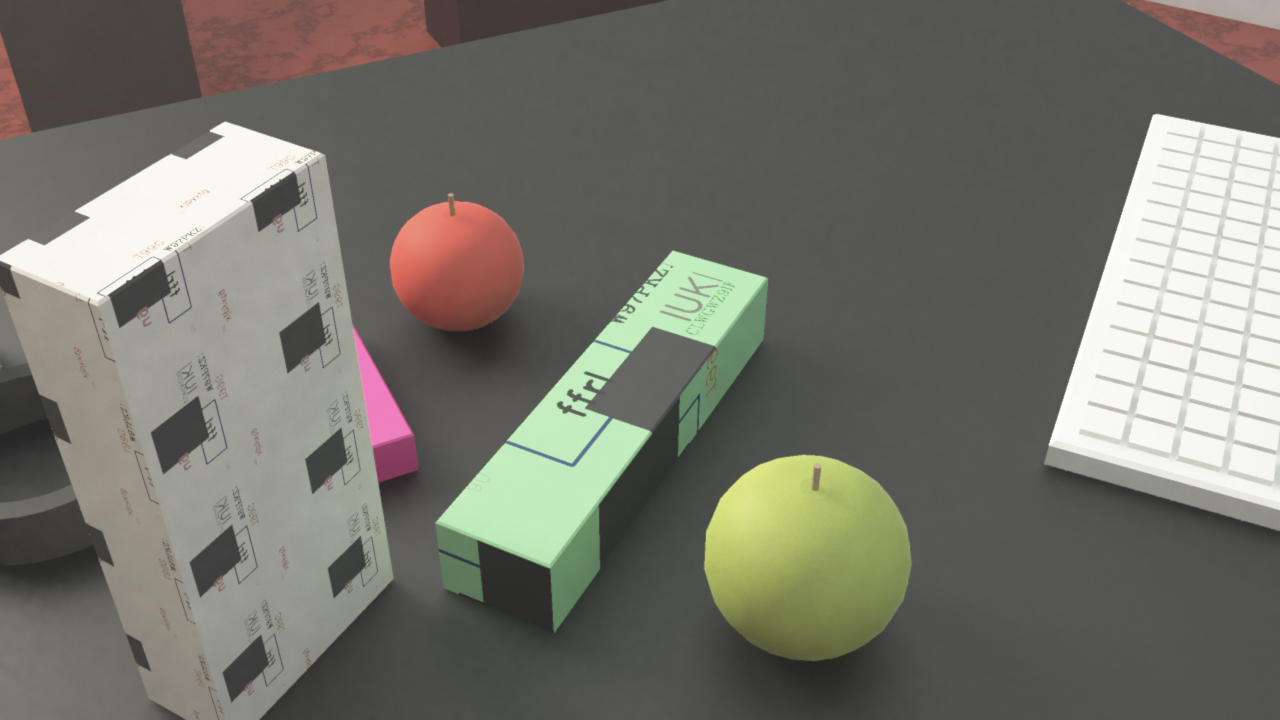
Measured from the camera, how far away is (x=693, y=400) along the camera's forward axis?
541 millimetres

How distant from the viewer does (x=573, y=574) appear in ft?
1.56

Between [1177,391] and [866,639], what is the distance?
201 mm

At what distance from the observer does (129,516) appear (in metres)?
0.38

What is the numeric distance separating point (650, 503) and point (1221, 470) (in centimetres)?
22.3

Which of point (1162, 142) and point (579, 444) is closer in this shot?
point (579, 444)

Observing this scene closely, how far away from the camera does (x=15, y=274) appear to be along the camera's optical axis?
1.107ft

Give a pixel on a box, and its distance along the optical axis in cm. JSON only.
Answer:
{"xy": [601, 442], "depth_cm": 50.1}

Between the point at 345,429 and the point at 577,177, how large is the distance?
0.31 m

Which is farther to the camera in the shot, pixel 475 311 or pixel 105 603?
pixel 475 311

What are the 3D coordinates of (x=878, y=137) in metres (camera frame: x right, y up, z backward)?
(0.134, 0.125, -0.753)

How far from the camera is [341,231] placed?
67.6 cm

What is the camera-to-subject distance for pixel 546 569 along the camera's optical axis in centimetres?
45.5

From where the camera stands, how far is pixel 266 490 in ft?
1.34

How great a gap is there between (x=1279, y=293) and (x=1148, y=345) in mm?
79

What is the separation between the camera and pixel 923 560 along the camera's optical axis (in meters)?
0.50

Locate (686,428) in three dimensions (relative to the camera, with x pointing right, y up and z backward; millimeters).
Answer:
(19, -28, -543)

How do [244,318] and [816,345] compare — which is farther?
[816,345]
